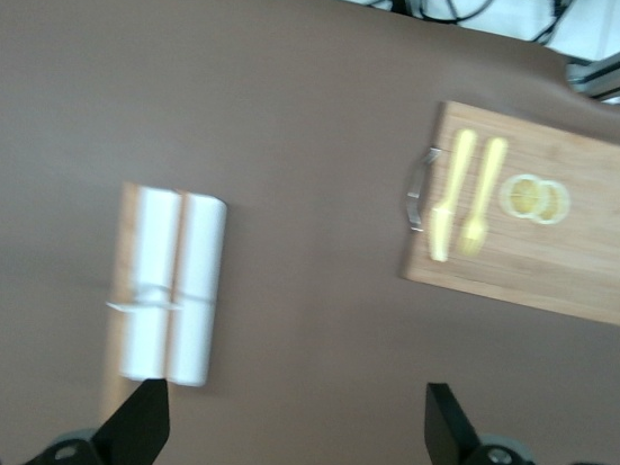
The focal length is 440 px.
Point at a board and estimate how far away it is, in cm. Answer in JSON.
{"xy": [547, 226], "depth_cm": 58.5}
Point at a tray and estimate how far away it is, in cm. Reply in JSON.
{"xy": [170, 284], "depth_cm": 45.7}
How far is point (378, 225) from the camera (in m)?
0.576
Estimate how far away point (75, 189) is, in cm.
53.6
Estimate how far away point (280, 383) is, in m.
0.574
